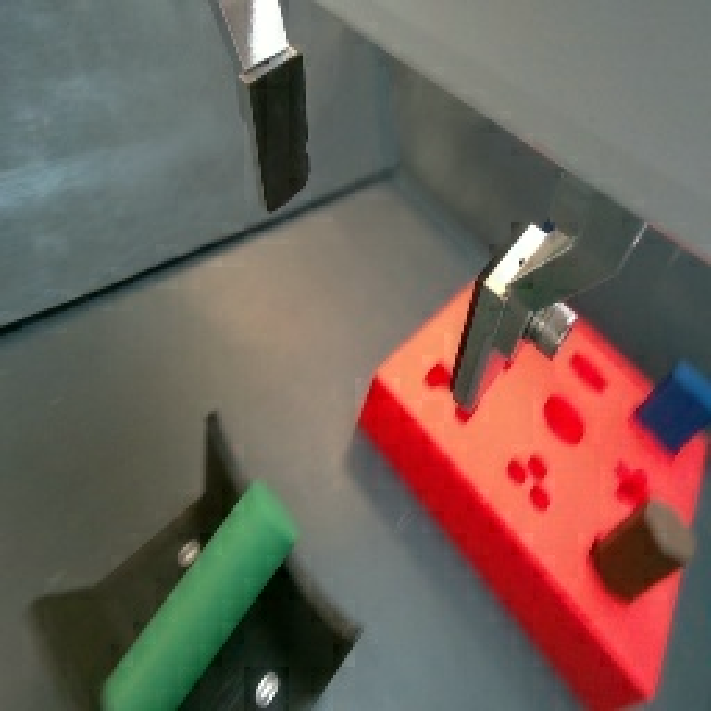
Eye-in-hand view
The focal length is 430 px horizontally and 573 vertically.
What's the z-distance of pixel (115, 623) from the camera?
0.238 meters

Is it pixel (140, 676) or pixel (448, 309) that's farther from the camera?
Pixel (448, 309)

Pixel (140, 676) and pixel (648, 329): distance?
0.516 meters

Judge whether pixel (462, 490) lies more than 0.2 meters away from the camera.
Yes

